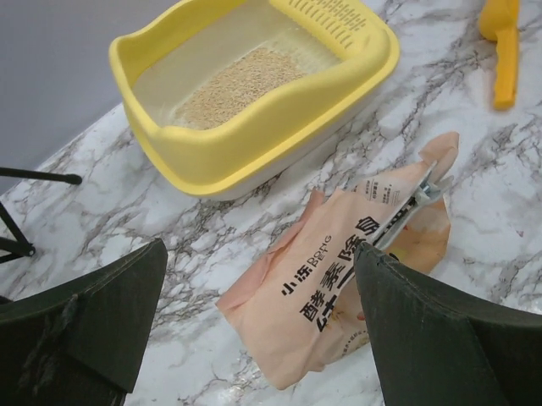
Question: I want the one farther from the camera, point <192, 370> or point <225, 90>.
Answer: Point <225, 90>.

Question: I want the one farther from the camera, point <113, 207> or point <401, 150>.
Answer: Point <113, 207>.

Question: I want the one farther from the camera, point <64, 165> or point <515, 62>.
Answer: Point <64, 165>.

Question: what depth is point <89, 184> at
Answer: 562 millimeters.

